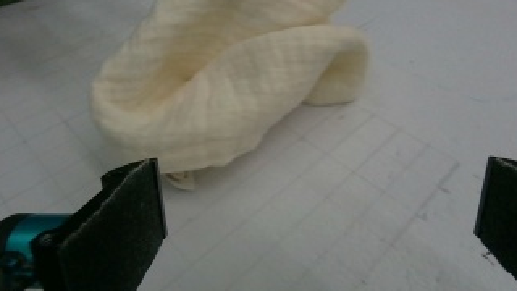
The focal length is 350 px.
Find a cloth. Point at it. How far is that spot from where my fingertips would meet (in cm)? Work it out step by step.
Where the fingertips would meet: pixel (310, 180), depth ≈ 11.2 cm
Cloth: pixel (233, 54), depth ≈ 17.7 cm
Ahead = object depth - fingertip depth = 17.7 - 11.2 = 6.5 cm
Right of the fingertips ≈ -3.3 cm
Down from the fingertips ≈ -6.0 cm
Straight-line distance = √(ahead² + right² + down²) = √(6.5² + (-3.3)² + (-6.0)²) = 9.4 cm
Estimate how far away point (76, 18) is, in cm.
31.2
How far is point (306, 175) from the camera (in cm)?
19.4
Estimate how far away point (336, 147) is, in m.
0.21
